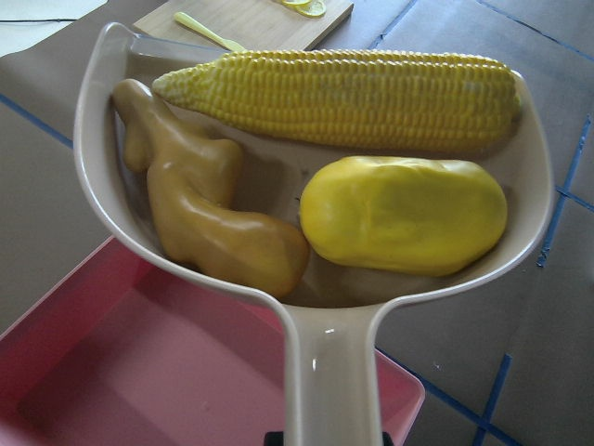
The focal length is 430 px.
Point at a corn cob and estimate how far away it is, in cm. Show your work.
Location: (347, 98)
Edge pixels: (155, 92), (518, 104)
Size in pixels = √((518 - 155)² + (104 - 92)²) = 363 px
Actual size ≈ 17.9 cm
Distance = focal length × actual size / size in pixels = 430 × 17.9 / 363 = 21.2 cm
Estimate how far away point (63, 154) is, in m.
0.56
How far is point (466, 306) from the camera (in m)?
0.55
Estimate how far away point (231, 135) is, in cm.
22.4
